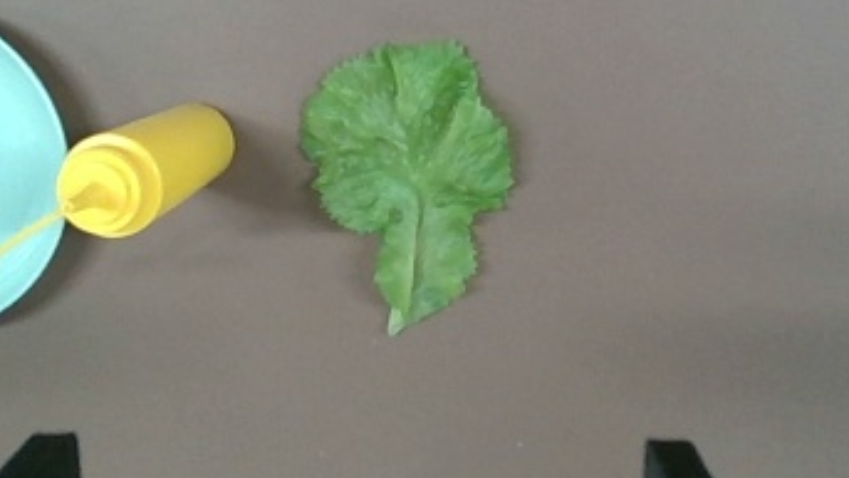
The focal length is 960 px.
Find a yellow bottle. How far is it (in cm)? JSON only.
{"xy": [122, 177], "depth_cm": 41.7}
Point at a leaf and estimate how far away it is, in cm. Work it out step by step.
Location: (404, 139)
Edge pixels: (359, 54), (469, 276)
Size in the image = √((469 − 359)² + (276 − 54)²) = 248 px
Actual size ≈ 14.3 cm
Depth = focal length × actual size ÷ size in the image = 960 × 14.3 ÷ 248 = 55.4 cm
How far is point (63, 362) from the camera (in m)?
0.593
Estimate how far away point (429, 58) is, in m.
0.544
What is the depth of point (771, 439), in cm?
56.8
